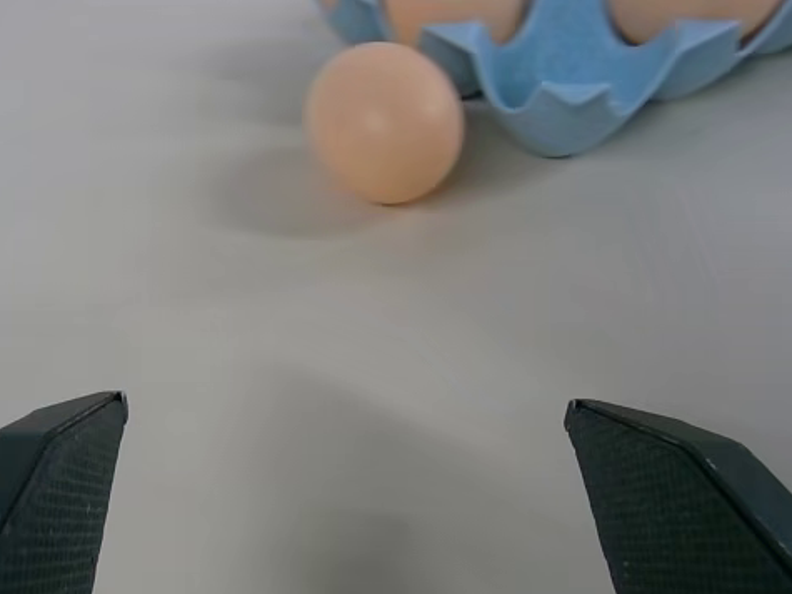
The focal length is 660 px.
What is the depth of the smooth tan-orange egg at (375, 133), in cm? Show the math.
Actual span ≈ 3.9 cm
Endpoints: (339, 180), (432, 62)
Apparent span = sqrt((432 - 339)^2 + (180 - 62)^2) = 150 px
Distance from the camera = focal length * actual span / apparent span = 660 * 3.9 / 150 = 17.2 cm
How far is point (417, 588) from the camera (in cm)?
11.1
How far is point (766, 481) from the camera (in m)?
0.068
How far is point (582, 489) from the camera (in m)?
0.113
